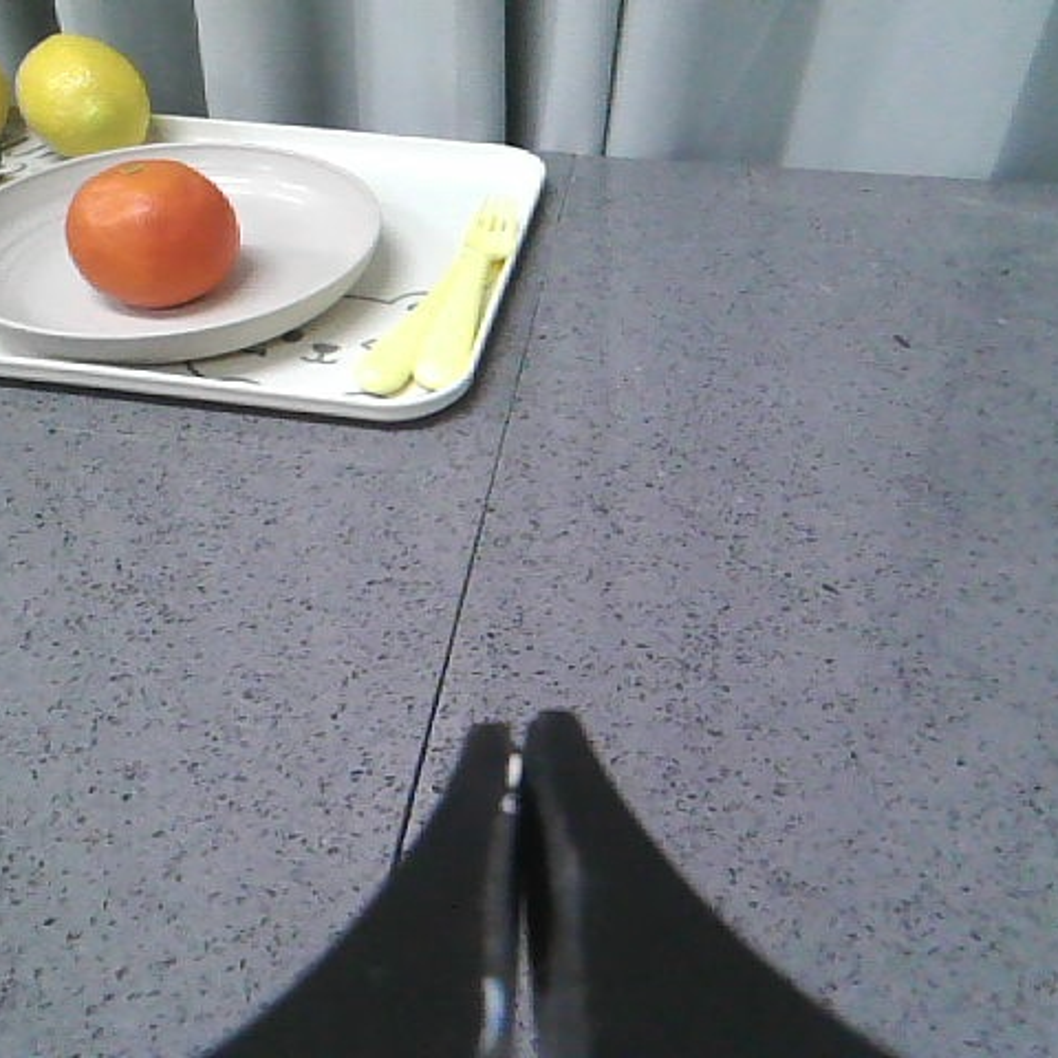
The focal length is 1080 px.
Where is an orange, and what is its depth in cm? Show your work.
Position in the image: (153, 225)
Edge pixels: (153, 159), (153, 307)
Size in pixels = 307 − 159 = 148 px
Physical size ≈ 6.4 cm
Distance from the camera = focal length × physical size ÷ size in pixels = 1080 × 6.4 ÷ 148 = 46.7 cm
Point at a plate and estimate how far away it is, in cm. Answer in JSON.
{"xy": [309, 219], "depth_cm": 57.1}
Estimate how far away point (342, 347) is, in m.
0.483
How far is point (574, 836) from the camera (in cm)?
8.7
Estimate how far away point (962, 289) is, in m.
0.539
